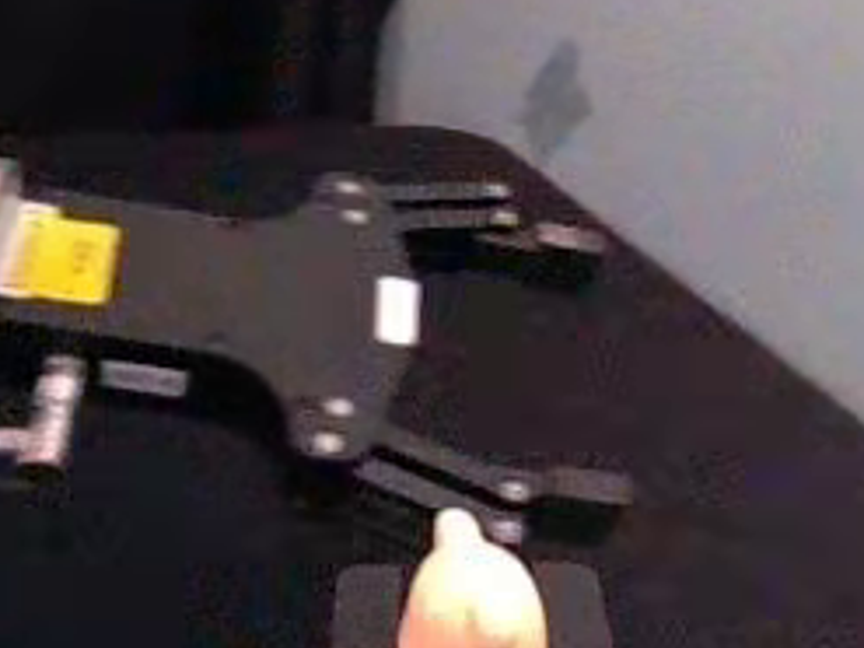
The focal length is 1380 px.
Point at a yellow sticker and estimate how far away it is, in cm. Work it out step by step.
Position in the image: (64, 260)
Edges: (16, 250), (112, 266)
Size in pixels = √((112 - 16)² + (266 - 250)²) = 97 px
Actual size ≈ 2.2 cm
Depth = focal length · actual size / size in pixels = 1380 · 2.2 / 97 = 31.3 cm
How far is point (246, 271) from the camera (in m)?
0.320
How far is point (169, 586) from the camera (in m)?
0.420
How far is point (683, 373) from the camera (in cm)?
59.0
